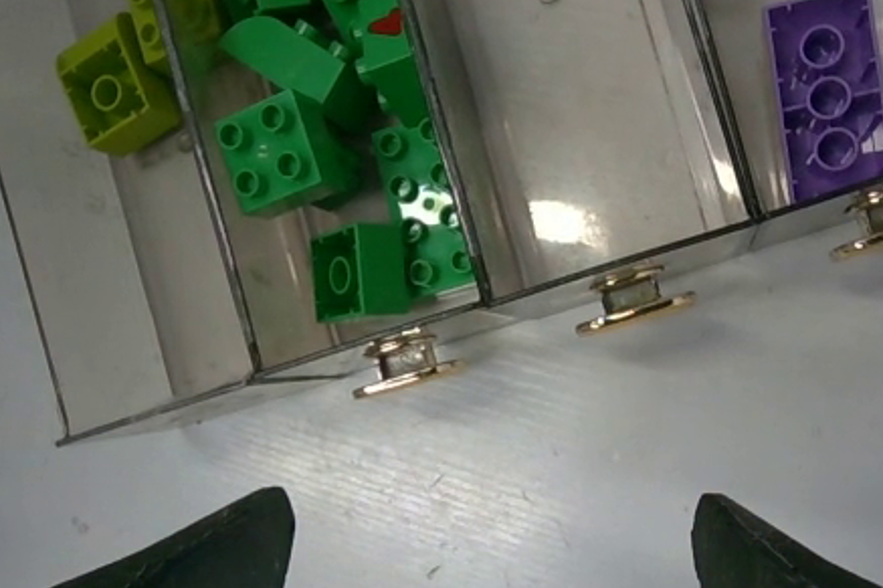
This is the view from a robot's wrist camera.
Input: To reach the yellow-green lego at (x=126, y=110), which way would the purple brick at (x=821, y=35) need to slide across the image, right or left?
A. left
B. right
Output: A
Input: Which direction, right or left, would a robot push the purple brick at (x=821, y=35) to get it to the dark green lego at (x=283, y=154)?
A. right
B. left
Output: B
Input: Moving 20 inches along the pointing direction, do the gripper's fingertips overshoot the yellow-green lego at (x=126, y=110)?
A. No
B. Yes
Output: B
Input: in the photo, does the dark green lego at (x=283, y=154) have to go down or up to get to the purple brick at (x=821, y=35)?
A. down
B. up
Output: B
